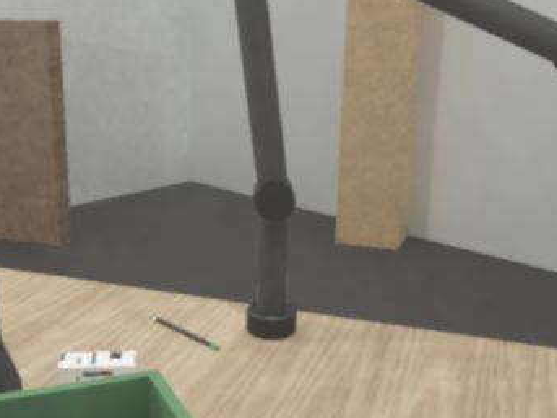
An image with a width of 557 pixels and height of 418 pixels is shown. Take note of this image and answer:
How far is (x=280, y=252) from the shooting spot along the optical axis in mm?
1132

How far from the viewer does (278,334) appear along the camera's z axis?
1145mm

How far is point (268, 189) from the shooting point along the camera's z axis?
1.097 metres

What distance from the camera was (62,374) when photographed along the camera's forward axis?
0.880 m
